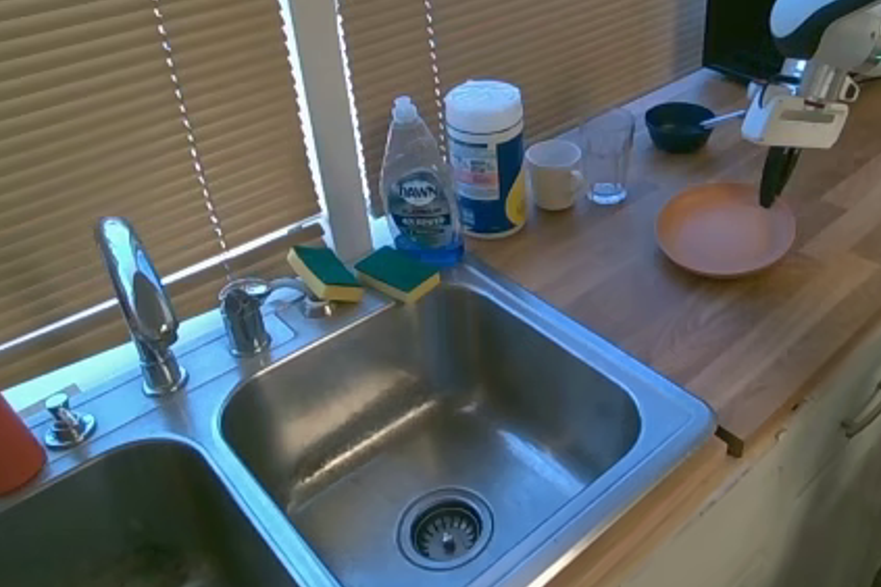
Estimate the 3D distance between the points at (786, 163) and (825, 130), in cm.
8.0
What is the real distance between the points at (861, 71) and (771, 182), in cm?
21.7
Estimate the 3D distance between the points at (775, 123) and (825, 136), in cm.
13.2
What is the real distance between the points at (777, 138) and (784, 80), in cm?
8.0
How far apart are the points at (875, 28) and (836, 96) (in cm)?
15.3
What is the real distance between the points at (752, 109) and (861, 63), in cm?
15.2
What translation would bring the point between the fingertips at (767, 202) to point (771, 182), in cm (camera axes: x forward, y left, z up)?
-2.4, 0.0, 3.0
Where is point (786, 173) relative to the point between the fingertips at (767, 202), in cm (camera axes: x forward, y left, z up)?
-1.9, -2.2, 4.2
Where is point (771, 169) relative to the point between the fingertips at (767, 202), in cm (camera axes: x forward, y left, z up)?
-2.8, 0.1, 4.8
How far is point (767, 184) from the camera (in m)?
1.207
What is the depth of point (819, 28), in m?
0.978
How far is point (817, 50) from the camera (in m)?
1.010
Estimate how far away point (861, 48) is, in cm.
101.5
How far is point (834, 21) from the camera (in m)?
0.965
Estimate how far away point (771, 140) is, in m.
1.135
